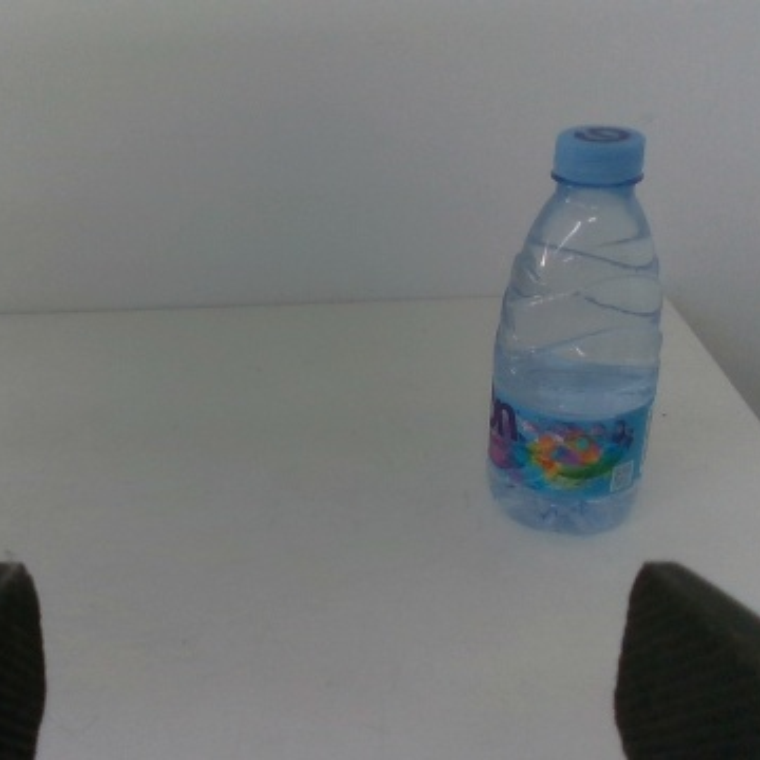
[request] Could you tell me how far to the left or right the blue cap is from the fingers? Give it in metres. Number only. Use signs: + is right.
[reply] +0.102
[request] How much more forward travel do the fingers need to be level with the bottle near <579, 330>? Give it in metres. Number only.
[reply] 0.246
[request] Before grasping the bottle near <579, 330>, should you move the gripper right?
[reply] yes
